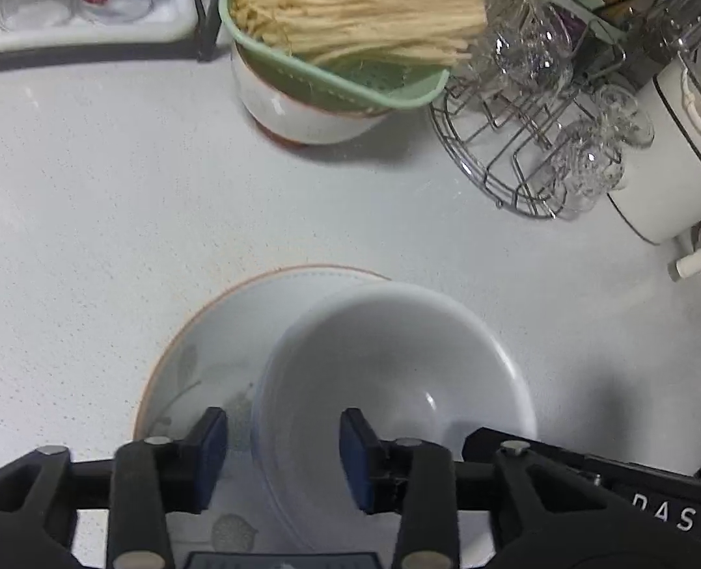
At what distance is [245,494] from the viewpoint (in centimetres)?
19.3

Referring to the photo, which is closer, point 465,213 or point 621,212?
point 465,213

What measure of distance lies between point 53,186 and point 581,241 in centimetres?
44.3

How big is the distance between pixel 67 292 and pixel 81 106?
0.134 m

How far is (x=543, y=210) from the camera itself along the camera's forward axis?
1.403ft

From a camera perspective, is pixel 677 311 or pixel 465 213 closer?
pixel 465 213

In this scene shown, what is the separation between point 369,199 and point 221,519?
228 mm

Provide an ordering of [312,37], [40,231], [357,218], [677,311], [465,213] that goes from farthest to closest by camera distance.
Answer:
[677,311] → [465,213] → [357,218] → [312,37] → [40,231]

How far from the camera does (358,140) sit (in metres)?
0.357

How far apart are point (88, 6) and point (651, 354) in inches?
23.21

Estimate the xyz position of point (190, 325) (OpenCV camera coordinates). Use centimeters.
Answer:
(-6.5, 1.6, 19.0)

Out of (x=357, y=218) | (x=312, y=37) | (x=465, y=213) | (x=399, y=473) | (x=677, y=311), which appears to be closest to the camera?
(x=399, y=473)

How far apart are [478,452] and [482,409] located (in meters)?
0.021

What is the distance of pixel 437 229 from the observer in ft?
1.151

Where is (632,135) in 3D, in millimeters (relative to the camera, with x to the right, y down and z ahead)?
(229, -119, 331)

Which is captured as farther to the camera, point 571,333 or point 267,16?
point 571,333

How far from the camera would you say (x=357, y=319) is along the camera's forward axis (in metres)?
0.187

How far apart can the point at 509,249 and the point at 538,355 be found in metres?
0.088

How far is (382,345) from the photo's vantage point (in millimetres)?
200

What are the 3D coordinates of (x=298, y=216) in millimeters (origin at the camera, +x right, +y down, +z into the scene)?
(-32, -43, 302)

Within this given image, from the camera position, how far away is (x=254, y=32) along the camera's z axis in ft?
0.793

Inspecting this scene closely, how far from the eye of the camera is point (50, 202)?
23.4 cm

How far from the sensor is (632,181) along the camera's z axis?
18.67 inches
